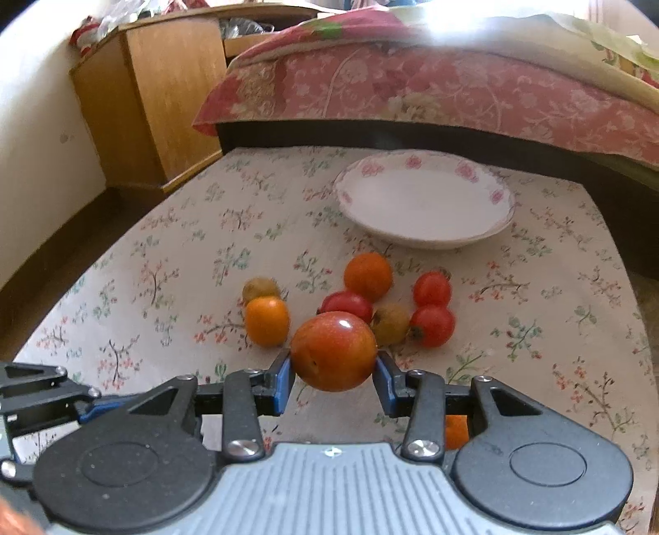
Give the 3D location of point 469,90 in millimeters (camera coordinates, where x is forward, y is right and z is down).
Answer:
(311, 178, -255)

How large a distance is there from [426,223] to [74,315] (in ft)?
1.25

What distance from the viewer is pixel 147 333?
0.23 metres

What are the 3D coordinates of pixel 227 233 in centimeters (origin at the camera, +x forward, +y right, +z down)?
(31.4, -11.3, -5.7)

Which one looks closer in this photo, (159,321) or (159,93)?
(159,321)

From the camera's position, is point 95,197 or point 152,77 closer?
point 152,77

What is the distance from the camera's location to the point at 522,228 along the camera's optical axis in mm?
271

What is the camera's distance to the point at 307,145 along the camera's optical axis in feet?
1.48

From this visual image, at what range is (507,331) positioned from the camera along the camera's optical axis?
0.20 meters

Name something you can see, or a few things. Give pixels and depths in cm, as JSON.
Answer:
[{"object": "big round red-orange tomato", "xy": [334, 350], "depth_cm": 12.1}, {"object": "floral-cloth table", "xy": [165, 288], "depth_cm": 26.2}]

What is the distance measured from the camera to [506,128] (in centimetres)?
31.3

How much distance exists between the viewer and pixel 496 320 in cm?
20.4

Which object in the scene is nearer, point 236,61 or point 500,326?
point 500,326

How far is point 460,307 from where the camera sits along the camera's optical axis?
21.7cm

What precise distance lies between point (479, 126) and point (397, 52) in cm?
15.0

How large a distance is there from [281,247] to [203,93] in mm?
803

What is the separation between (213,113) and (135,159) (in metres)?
0.52

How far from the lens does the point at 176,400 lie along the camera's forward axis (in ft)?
0.24
